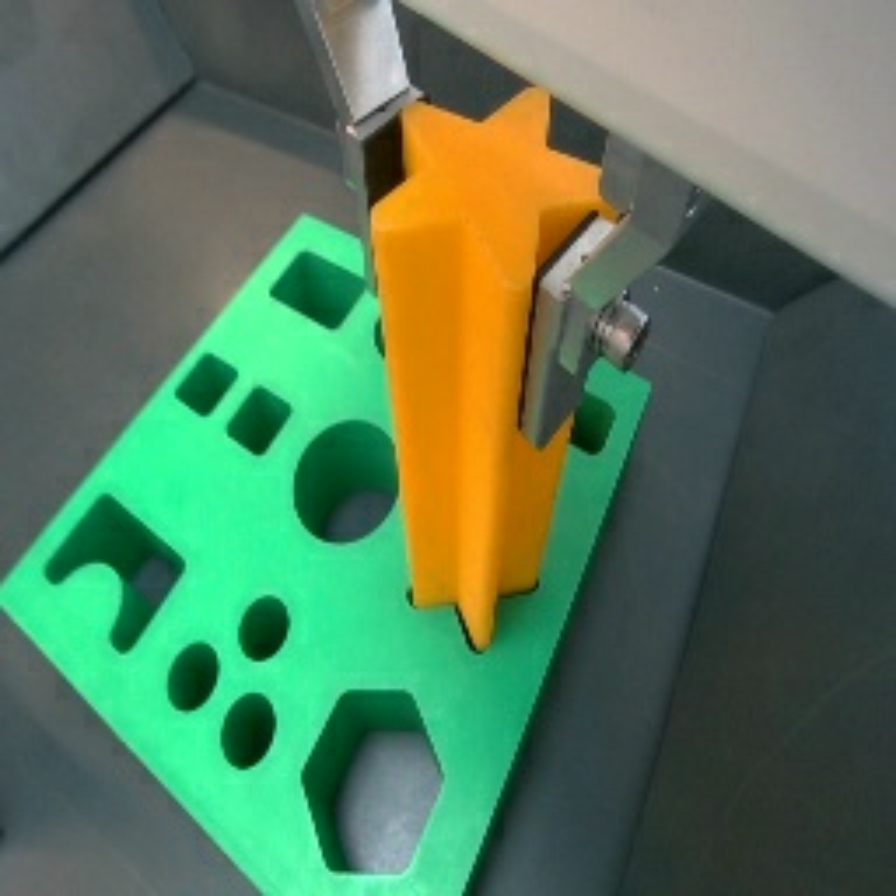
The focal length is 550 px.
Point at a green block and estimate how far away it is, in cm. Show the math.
Position in the image: (194, 589)
Edge pixels: (102, 464), (542, 679)
Span in the image = sqrt((542 - 102)^2 + (679 - 464)^2) = 490 px
Actual span: about 23.2 cm
Distance from the camera = focal length * actual span / span in the image = 550 * 23.2 / 490 = 26.0 cm
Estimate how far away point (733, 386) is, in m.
0.340
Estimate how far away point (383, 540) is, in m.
0.252
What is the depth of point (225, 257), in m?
0.420
